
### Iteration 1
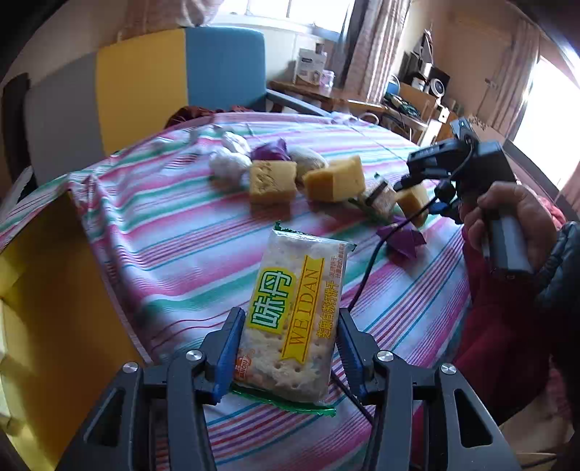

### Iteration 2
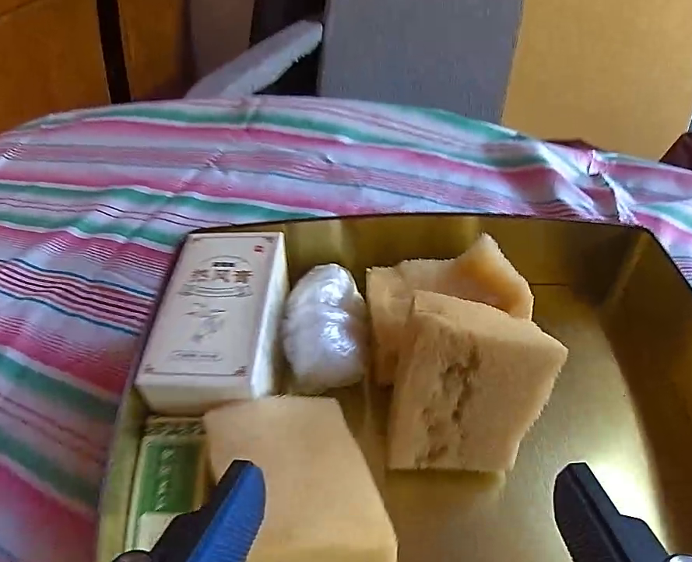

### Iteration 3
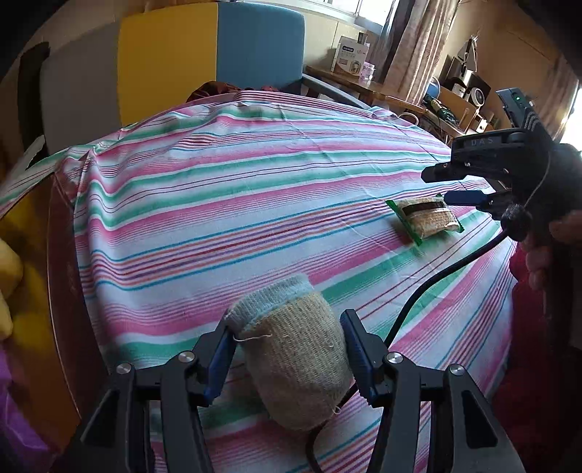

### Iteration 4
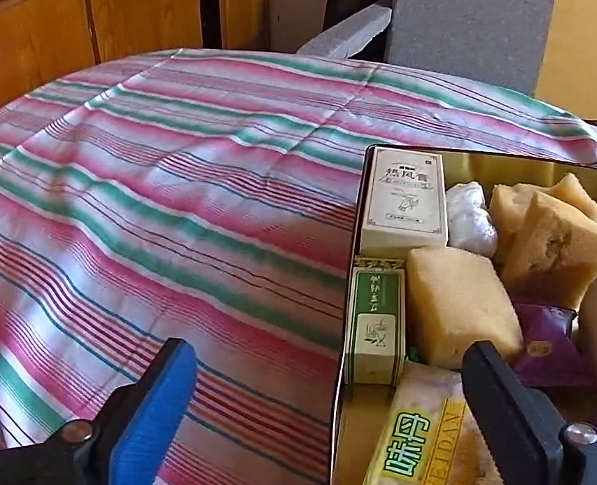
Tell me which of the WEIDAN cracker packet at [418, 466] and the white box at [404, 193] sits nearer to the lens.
WEIDAN cracker packet
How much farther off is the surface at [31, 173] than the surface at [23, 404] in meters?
0.191
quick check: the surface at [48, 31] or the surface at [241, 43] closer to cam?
surface at [48, 31]
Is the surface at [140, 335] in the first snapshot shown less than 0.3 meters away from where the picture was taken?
yep
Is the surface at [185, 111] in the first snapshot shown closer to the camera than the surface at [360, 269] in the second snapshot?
nope
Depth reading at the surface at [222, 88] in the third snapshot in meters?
0.464
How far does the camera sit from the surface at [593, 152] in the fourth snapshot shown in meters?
0.381
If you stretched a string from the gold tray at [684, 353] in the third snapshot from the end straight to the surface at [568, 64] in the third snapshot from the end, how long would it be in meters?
0.750
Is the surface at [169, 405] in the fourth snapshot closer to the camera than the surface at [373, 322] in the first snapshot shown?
yep
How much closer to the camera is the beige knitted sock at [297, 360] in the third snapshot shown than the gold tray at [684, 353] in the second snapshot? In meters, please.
0.125
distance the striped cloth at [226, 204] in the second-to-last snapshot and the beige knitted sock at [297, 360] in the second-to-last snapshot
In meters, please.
0.158
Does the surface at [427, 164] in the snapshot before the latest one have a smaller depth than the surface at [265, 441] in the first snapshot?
nope
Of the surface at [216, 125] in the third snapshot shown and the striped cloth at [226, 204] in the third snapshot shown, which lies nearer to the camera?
striped cloth at [226, 204] in the third snapshot shown
